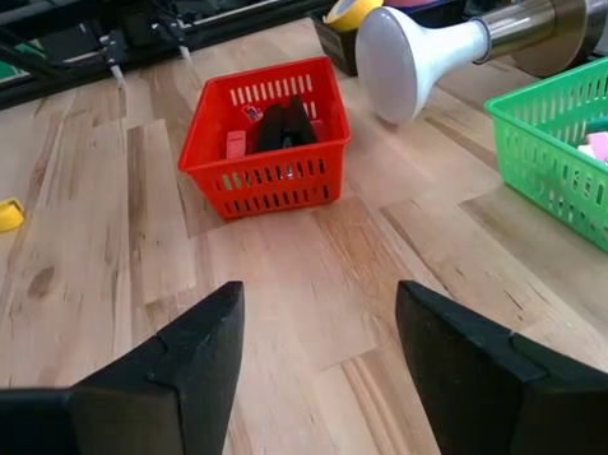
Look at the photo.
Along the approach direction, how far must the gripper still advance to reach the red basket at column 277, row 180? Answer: Around 18.3 cm to go.
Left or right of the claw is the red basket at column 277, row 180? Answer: Left, that's it.
